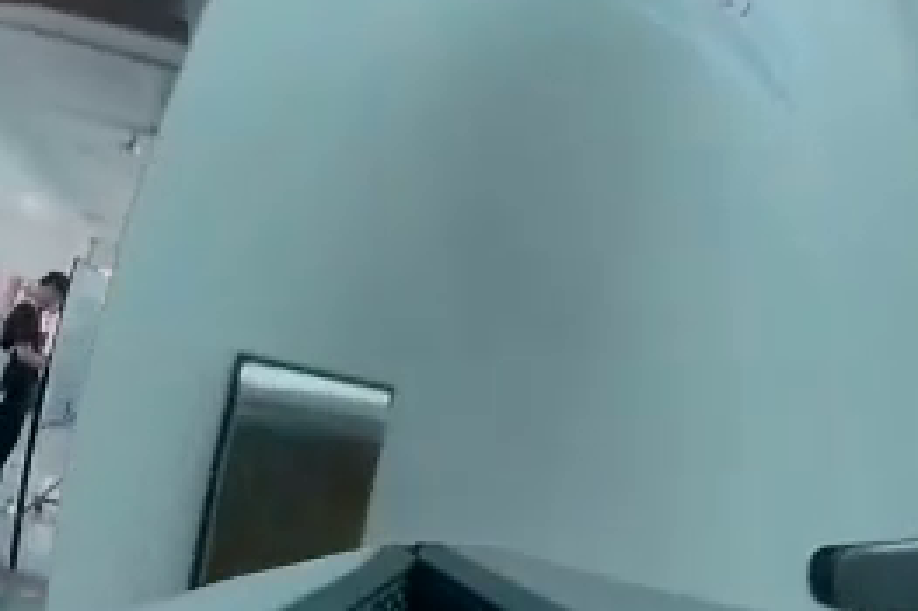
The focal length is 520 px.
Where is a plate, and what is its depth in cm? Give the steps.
Pixel: (294, 476)
Endpoints: (214, 469), (368, 501)
Span in the image = sqrt((368 - 214)^2 + (501 - 469)^2) = 157 px
True span ≈ 6.5 cm
Distance from the camera = focal length * true span / span in the image = 520 * 6.5 / 157 = 21.5 cm
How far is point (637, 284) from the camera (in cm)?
28.3
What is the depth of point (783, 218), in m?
0.341
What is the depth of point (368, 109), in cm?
23.9
